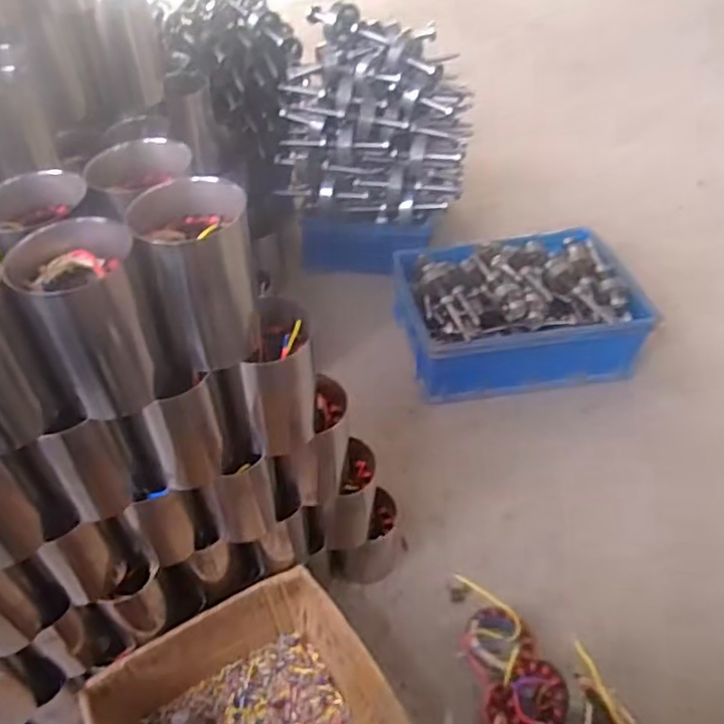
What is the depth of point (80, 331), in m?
0.45
